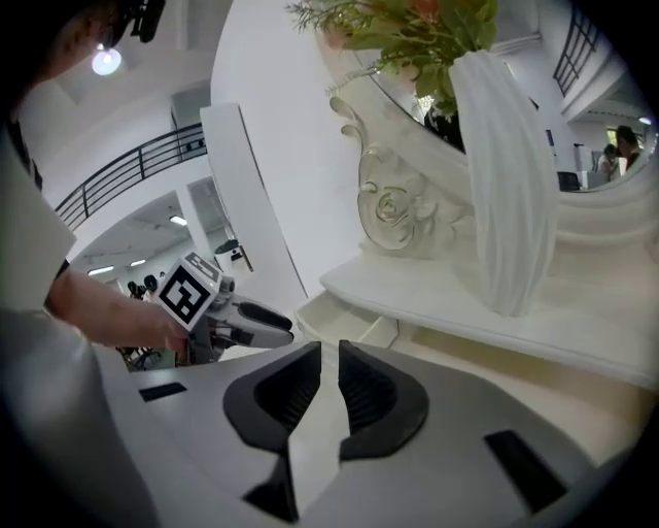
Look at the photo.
Q: Camera-to-pixel (334,257) range in m? Return JSON.
A: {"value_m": 0.548}
Q: In this image, is pixel (453,252) over 0.46 m away from the camera? Return JSON.
A: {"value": false}
Q: How long would a straight line from pixel (334,257) to pixel (453,252) be in m? Return JSON.
A: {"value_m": 0.394}
Q: the depth at pixel (213,226) in m? Return JSON.
A: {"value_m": 3.053}
